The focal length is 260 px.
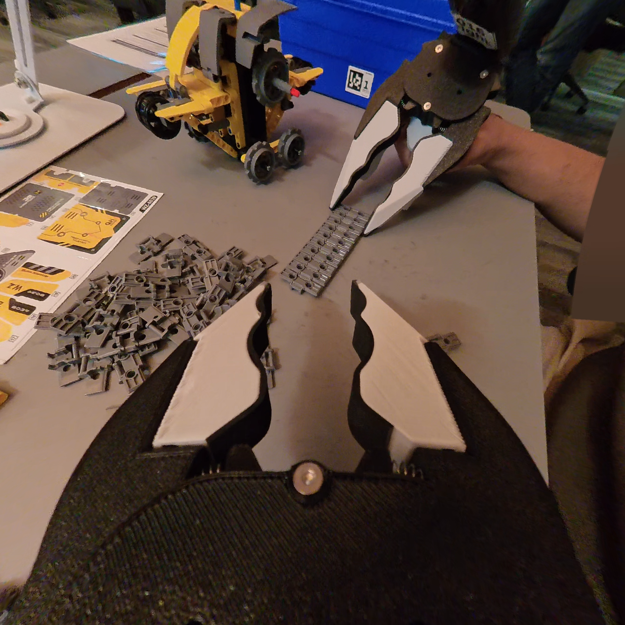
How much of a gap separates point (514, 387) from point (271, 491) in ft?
0.71

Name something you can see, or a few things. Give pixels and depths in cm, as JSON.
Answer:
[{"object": "grey table", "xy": [439, 270], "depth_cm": 25.2}, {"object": "blue bin", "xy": [355, 44], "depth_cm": 35.9}]

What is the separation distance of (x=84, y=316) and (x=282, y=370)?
139 millimetres

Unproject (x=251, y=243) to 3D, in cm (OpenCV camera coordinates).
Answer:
(-5.7, -6.5, 24.7)

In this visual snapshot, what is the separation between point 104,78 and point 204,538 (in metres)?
0.59

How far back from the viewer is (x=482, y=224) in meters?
0.29

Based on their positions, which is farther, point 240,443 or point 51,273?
point 51,273

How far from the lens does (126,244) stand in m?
0.23

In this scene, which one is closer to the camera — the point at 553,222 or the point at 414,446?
the point at 414,446

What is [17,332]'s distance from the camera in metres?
0.18

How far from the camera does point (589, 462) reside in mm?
176

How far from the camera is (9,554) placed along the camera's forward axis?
126mm

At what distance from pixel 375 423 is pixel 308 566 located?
3.4cm

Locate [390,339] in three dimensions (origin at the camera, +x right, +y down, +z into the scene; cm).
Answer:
(2.8, 1.0, 9.5)

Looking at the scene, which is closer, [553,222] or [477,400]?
[477,400]

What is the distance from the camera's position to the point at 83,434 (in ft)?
0.51

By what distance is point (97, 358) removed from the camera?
17.3 cm

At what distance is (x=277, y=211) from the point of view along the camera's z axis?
0.27 m
